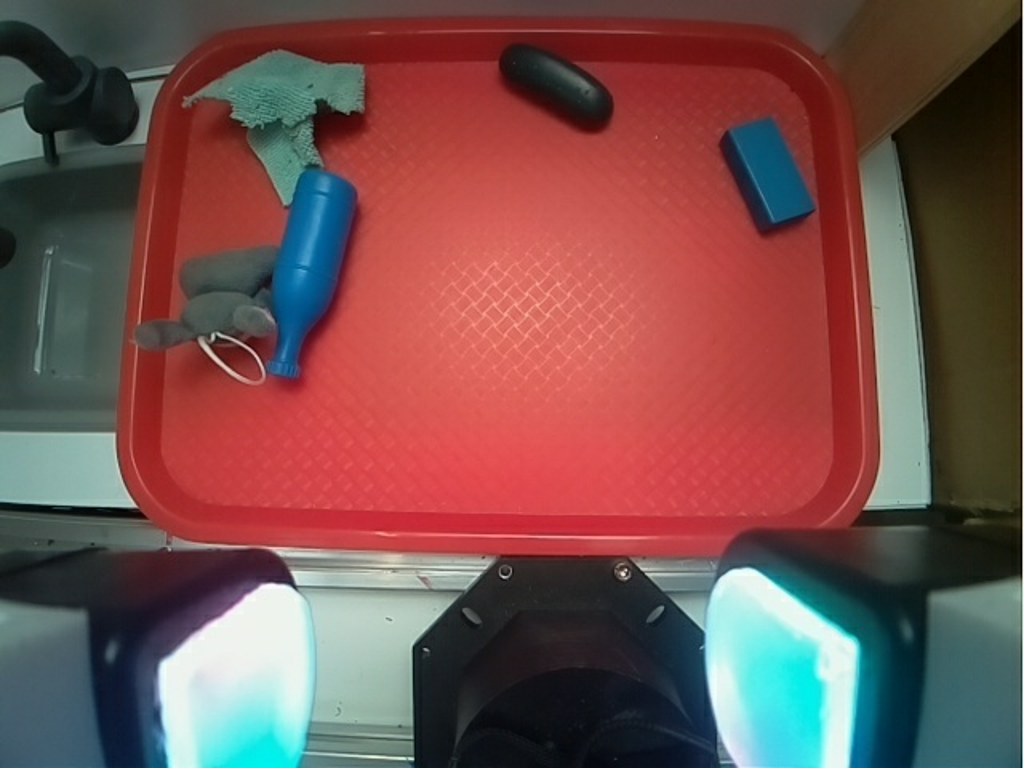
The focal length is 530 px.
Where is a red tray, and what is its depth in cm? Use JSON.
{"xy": [528, 482], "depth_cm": 29.5}
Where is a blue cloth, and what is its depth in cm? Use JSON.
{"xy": [285, 108], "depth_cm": 28.7}
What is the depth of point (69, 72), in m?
0.276
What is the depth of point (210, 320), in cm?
27.0
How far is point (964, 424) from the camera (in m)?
0.274
